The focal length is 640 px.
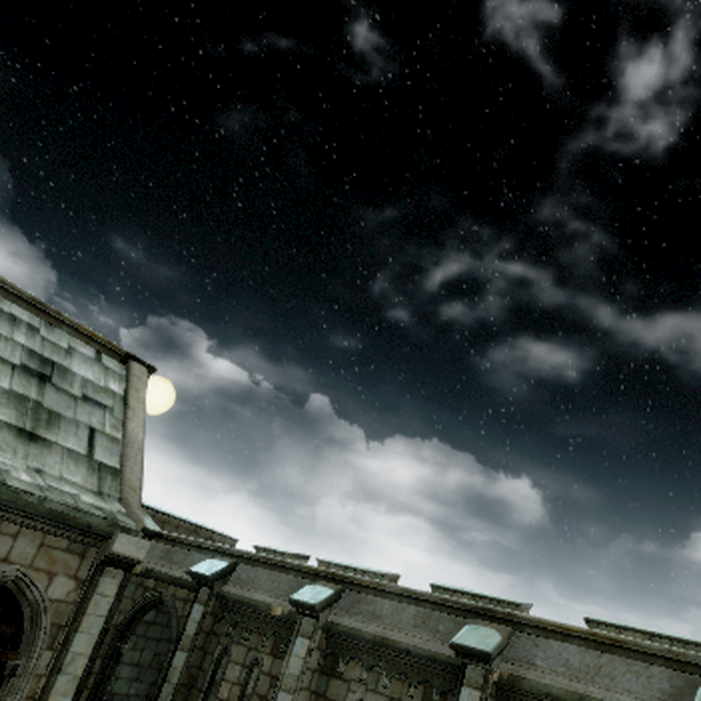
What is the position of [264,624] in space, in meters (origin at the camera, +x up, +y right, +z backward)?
(-5.85, -1.75, -13.28)

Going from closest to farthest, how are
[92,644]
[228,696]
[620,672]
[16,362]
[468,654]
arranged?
[620,672] < [468,654] < [92,644] < [16,362] < [228,696]

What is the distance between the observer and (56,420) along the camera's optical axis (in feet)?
37.4

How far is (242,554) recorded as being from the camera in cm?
1439

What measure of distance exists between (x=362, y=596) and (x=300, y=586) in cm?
163

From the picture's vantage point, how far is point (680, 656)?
27.4 feet

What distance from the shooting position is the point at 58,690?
32.6 ft

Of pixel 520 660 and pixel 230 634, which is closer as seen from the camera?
pixel 520 660

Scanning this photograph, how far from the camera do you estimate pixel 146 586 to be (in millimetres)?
15735

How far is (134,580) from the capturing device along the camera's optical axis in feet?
52.9

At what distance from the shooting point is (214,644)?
1387 cm

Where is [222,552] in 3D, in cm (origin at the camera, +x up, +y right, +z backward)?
(-477, -288, -1483)

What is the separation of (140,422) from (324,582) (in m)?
4.82

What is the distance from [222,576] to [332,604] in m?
3.18

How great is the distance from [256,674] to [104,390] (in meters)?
6.52

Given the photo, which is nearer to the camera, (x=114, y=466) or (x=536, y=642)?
(x=536, y=642)

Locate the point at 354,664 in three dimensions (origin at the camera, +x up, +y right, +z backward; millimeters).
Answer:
(-5968, 114, -11617)

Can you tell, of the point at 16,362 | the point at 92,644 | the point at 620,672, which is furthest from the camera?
the point at 16,362

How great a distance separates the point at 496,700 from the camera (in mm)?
9738

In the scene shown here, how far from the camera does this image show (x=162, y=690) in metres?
13.5

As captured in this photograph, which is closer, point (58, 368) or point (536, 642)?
point (536, 642)

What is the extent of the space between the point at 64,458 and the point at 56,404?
3.47 ft

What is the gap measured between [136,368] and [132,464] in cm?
235
